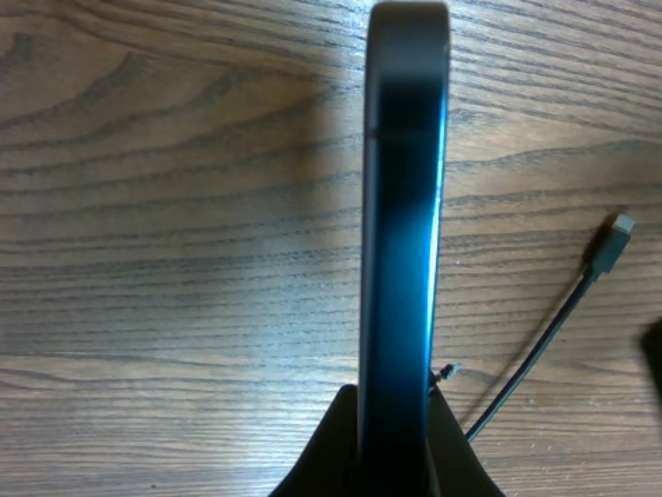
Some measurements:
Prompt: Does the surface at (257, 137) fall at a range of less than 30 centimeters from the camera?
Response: Yes

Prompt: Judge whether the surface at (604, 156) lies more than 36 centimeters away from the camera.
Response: No

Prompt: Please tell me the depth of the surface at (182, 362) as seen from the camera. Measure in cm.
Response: 20.1 centimeters

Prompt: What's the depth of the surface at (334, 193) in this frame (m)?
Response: 0.175 meters

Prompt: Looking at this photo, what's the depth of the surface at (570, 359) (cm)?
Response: 23.1 centimeters

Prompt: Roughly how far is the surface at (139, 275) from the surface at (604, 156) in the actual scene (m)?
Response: 0.197 meters

